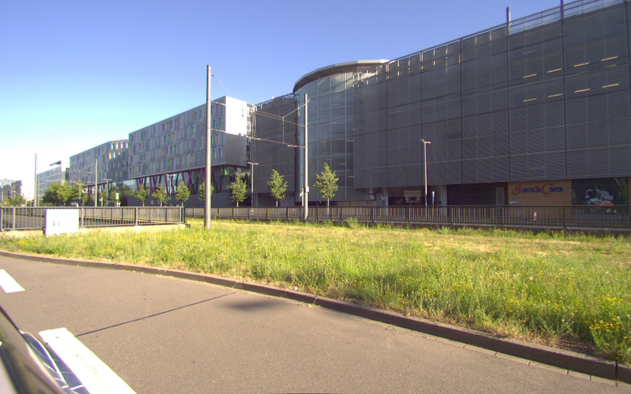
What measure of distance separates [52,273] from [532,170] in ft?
143

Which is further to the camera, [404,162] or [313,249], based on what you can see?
[404,162]

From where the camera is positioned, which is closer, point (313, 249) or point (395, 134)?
point (313, 249)

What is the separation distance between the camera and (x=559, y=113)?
118ft

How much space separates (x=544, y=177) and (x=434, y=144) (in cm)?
1318

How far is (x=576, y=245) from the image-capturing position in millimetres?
11736

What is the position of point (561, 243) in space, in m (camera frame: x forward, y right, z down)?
(12.60, 9.64, 1.78)

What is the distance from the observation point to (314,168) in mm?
58058

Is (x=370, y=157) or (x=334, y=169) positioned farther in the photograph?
(x=334, y=169)

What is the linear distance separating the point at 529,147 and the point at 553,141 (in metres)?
2.33

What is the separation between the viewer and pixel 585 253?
9.18 meters

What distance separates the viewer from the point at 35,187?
169 ft

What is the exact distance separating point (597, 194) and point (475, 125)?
14.5 m

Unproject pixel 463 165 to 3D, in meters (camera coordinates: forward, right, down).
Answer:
(42.42, 19.78, -3.78)

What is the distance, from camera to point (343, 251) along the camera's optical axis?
977 cm

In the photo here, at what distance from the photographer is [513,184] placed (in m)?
39.2

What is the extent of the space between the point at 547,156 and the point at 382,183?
2065 cm

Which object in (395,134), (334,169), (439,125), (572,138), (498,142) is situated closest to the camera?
(572,138)

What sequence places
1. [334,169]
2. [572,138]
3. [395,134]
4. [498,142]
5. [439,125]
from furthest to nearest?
[334,169]
[395,134]
[439,125]
[498,142]
[572,138]

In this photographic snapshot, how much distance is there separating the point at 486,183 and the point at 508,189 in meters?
4.67

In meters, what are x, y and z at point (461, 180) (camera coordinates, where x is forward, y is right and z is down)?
(42.61, 19.58, -1.93)

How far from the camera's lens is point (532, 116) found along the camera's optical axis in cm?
3759

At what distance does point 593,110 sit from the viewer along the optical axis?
34.1 m
